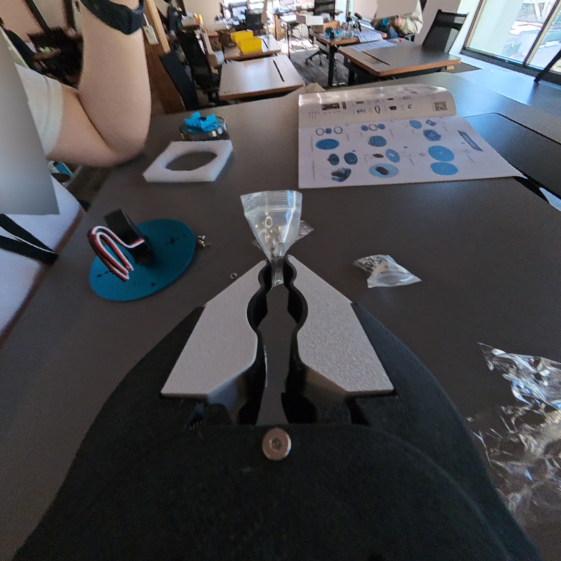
Query: Farther one, the spot at (323, 383) or the teal disc at (142, 264)?
Result: The teal disc at (142, 264).
Query: Please tell me whether the dark tabletop at (394, 242) or the open instruction booklet at (391, 142) is farther from the camera.
Result: The open instruction booklet.
Query: Estimate the true distance between the dark tabletop at (394, 242) and the teal disc at (142, 264). A rough figure will do. Don't use digits.
Result: Two hundred seventy-nine millimetres.
Query: Compute the depth of the spot at (34, 408) in camera coordinates. A rough figure will do. Don't use digits.
Result: One hundred eighty-two millimetres.
Query: Depth check: which is nearer the camera, the spot at (394, 249) or the spot at (408, 88)?
Result: The spot at (394, 249).
Query: Where along the depth axis is the spot at (162, 183), counting from the camera? A rough figure will do. Don't use digits.
Result: Three hundred seventy-seven millimetres.
Query: Give the depth of the spot at (311, 74) relative to the camera. A rough figure will do. Don't use digits.
Result: Four thousand six hundred eighteen millimetres.
